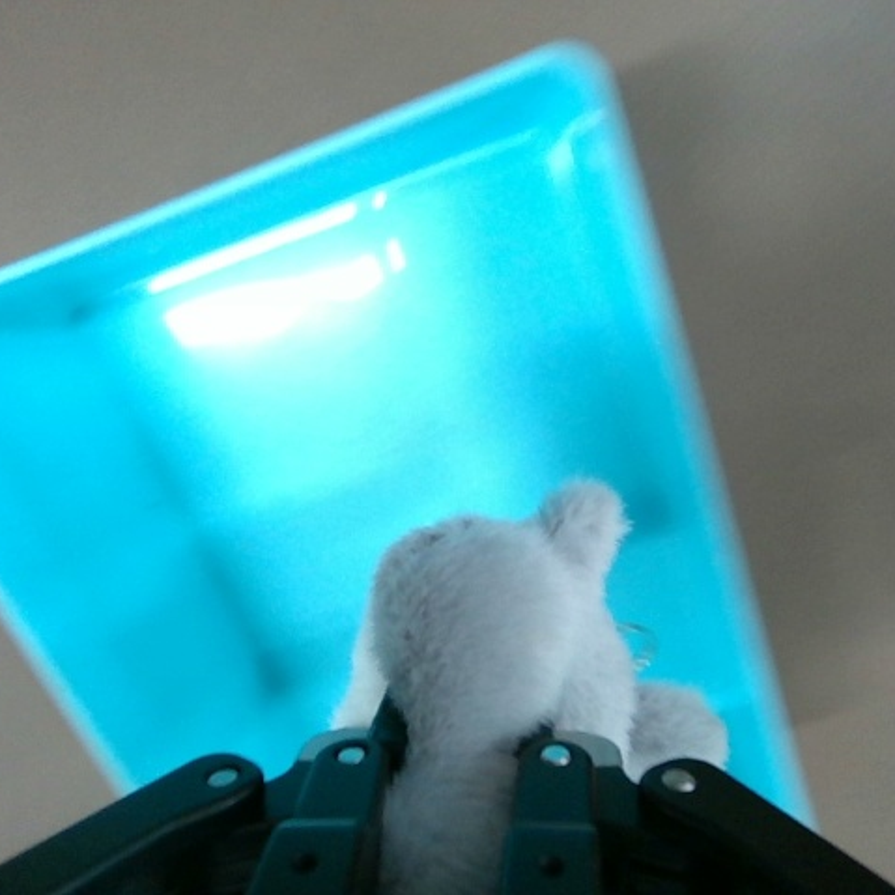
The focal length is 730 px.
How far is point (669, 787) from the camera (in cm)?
10.8
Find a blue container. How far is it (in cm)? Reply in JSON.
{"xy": [286, 428], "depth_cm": 32.7}
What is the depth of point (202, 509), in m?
0.34
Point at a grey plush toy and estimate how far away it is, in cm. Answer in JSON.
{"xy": [492, 632], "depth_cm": 14.1}
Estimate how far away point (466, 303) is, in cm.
30.9
